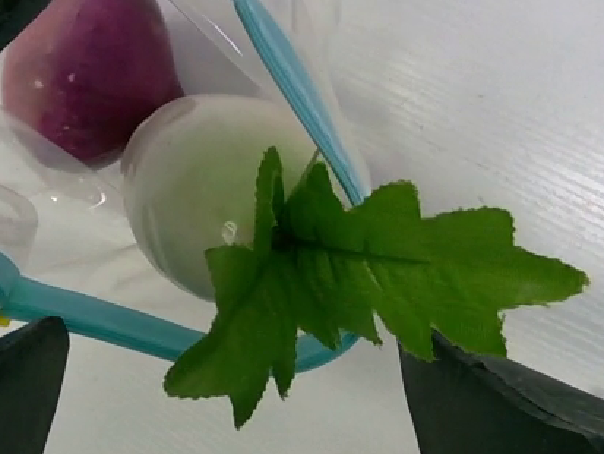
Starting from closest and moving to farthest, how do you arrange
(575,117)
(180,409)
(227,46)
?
(575,117) < (227,46) < (180,409)

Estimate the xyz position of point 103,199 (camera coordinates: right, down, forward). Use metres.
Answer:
(-0.097, -0.013, 0.275)

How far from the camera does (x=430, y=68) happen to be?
0.24 meters

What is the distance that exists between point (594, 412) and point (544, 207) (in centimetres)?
16.5

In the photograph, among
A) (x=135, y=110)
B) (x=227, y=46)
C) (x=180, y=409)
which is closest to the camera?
(x=135, y=110)

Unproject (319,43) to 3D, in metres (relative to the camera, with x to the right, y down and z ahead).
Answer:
(0.007, -0.078, 0.250)

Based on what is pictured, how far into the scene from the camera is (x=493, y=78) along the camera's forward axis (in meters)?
0.24

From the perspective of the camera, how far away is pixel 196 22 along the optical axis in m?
0.26

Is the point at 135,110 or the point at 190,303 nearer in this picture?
the point at 135,110

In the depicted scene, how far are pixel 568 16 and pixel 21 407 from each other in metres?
0.23

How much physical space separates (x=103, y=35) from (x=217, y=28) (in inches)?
3.00

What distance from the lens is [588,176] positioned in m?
0.23

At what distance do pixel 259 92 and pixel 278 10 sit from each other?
35 millimetres

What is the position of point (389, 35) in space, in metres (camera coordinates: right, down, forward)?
(0.035, -0.078, 0.243)

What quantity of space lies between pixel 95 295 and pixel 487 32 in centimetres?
21.2

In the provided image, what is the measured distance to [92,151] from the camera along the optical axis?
0.20 metres

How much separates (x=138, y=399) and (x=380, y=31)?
0.21 m

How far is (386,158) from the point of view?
9.77 inches

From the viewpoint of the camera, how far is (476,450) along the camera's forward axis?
0.330 ft

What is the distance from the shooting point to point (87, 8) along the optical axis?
190 millimetres

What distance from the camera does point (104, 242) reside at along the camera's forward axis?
277 mm

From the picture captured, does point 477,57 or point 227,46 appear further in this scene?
point 227,46
